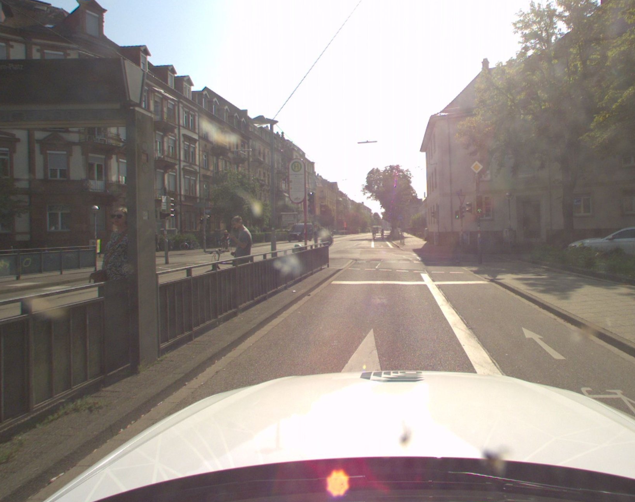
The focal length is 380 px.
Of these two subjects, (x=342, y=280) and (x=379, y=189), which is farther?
(x=379, y=189)

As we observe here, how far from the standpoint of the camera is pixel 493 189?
1046 inches

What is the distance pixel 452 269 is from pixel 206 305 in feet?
36.1

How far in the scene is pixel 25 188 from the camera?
101 feet

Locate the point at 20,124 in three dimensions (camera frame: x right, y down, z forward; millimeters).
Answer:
(-3039, -1325, 4534)

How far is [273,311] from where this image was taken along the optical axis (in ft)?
23.4

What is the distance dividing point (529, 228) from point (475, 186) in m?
5.04

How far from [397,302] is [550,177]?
2259 centimetres

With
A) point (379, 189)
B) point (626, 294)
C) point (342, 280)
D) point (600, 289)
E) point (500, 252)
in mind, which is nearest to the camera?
point (626, 294)

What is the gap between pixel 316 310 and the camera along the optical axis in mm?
7423

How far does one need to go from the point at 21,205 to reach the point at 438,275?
30883 millimetres

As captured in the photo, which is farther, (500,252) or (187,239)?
(187,239)

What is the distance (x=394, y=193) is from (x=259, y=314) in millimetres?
53097

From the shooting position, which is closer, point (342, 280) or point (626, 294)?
point (626, 294)

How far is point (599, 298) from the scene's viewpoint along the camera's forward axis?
21.5 feet

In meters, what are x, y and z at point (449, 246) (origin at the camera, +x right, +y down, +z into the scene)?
(10.10, -0.30, 27.48)

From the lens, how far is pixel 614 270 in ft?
29.0

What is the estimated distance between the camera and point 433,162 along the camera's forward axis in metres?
32.4

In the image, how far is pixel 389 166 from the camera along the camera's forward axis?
68.0 m

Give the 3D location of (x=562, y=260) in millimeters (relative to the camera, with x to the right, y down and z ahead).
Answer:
(8453, 363, 11774)

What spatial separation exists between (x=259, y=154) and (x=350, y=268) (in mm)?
52818

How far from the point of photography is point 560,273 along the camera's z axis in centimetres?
1073

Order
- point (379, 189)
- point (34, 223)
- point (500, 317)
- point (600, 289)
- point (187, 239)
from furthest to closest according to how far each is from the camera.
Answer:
point (379, 189) > point (187, 239) > point (34, 223) > point (600, 289) > point (500, 317)
